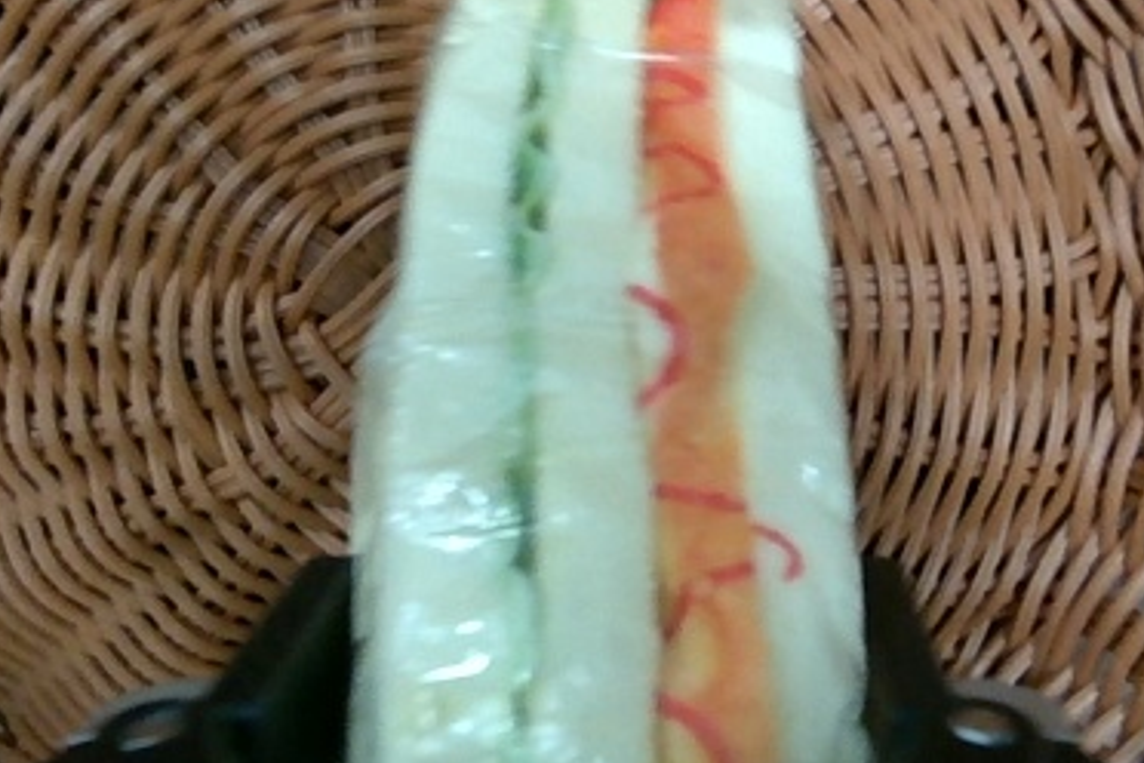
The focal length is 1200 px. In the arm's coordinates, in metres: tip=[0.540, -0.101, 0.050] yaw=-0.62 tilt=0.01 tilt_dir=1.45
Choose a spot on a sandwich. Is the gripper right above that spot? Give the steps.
Sandwich: pixel (610, 518)
Where the gripper would land: (614, 607)
Offset right in the picture ≈ 0.002 m
Offset up in the picture ≈ 0.025 m
Picture right, in the arm's axes = (cos(yaw), sin(yaw)) = (cos(-0.62), sin(-0.62)) = (0.814, -0.581)
Picture up, in the arm's axes = (-sin(yaw), cos(yaw)) = (0.581, 0.814)
Move = offset right · picture right + offset up · picture up = 0.002 · (0.814, -0.581) + 0.025 · (0.581, 0.814) = (0.016, 0.019) m
New position = tip + move = (0.540, -0.101) + (0.016, 0.019) = (0.556, -0.082) m
Distance to move = √(0.016² + 0.019²) = 0.025 m
Lined up (within 0.02 m)? 0.025 ≥ 0.02, so no
